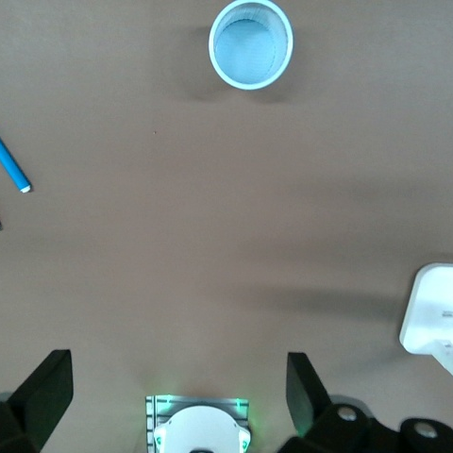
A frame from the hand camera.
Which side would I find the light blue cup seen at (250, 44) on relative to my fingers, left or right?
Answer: right
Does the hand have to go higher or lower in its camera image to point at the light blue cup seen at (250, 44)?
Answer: up
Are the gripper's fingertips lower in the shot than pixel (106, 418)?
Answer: no
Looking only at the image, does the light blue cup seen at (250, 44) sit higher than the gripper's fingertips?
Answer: yes
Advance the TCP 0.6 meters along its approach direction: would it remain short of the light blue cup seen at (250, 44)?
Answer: no
